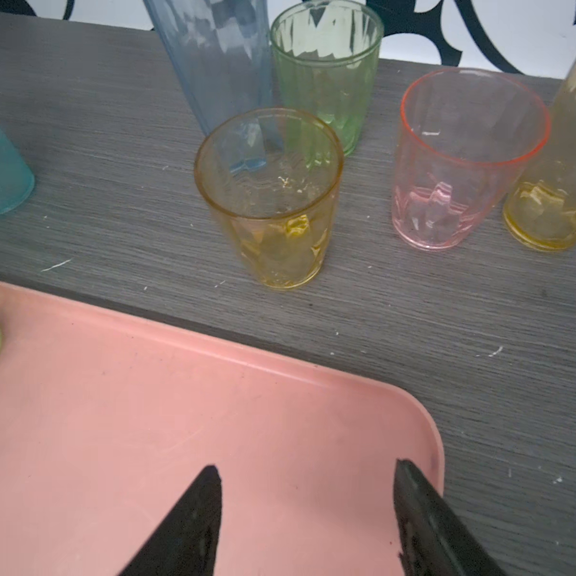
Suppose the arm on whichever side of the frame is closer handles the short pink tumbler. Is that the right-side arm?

Yes

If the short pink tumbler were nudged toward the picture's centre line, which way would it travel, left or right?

Left

